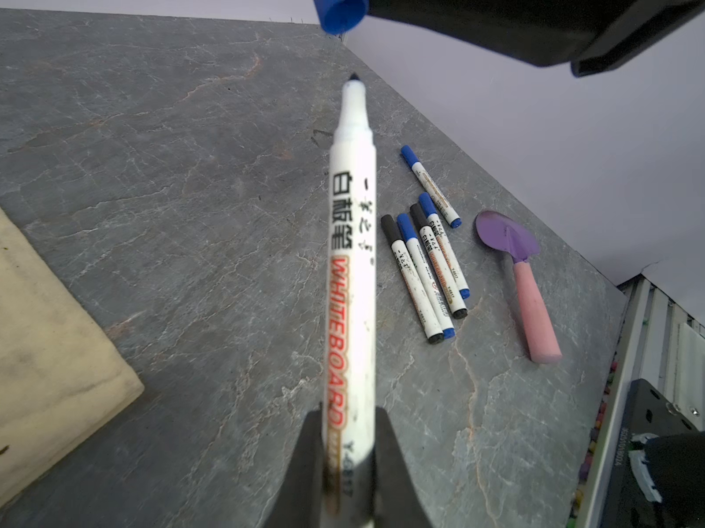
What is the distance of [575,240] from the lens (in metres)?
0.496

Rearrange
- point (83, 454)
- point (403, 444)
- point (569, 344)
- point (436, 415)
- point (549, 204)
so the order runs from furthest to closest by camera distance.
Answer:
1. point (549, 204)
2. point (569, 344)
3. point (436, 415)
4. point (403, 444)
5. point (83, 454)

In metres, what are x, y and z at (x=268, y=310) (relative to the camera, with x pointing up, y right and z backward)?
(-0.034, -0.067, -0.235)

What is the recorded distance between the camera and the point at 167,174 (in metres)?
0.271

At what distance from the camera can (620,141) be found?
41.7 cm

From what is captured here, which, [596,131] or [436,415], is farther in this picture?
[596,131]

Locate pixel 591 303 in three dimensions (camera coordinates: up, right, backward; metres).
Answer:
(-0.047, 0.304, -0.395)

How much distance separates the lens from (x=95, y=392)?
0.165 m

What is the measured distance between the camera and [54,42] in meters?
0.310

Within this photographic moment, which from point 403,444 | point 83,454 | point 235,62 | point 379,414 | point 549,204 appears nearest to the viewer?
point 379,414

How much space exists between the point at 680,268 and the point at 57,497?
70.1cm

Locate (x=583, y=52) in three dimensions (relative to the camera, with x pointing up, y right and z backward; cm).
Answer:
(5.6, 6.5, -8.7)

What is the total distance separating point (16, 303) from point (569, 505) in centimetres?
40.7

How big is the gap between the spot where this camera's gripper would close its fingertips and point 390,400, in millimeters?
149

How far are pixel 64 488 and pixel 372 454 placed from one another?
0.182m

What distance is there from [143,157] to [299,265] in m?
0.177

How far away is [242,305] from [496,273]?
0.944 feet

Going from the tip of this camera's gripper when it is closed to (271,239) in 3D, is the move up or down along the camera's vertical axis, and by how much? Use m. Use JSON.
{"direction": "up", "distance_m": 0.071}

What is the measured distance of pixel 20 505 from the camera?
0.138 m

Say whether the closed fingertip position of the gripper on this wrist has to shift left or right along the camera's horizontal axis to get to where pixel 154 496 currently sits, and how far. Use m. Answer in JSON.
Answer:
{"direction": "left", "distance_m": 0.102}

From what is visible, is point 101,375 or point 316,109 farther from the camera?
point 316,109

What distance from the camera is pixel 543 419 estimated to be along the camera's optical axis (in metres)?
0.272

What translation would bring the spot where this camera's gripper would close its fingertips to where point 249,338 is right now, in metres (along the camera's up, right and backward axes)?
(-0.002, -0.072, -0.123)

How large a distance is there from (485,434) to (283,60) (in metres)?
0.528

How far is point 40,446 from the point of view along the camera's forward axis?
147mm

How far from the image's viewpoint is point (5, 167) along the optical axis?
0.721 feet
